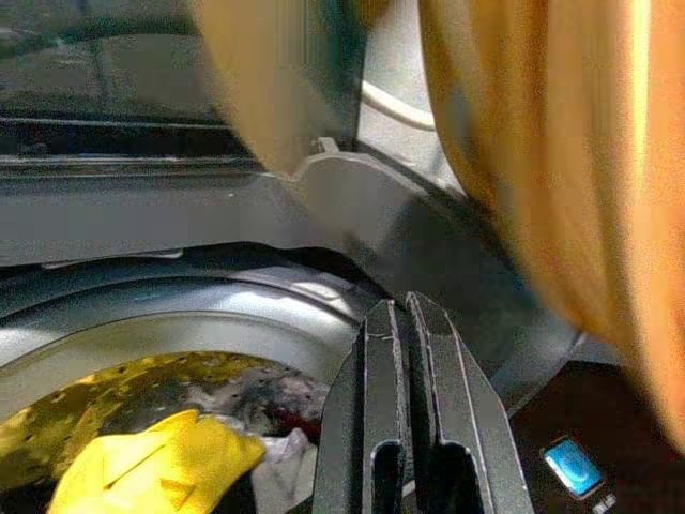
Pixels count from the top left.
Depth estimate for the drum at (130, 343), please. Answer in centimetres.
Along the camera's viewing axis, the drum at (130, 343) is 40.7 cm out.
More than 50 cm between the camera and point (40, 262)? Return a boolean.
false
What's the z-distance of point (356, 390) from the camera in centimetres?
The z-distance from the camera to point (356, 390) is 8.0 cm.
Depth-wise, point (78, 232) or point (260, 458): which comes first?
Of point (78, 232) and point (260, 458), nearest the camera position is point (78, 232).
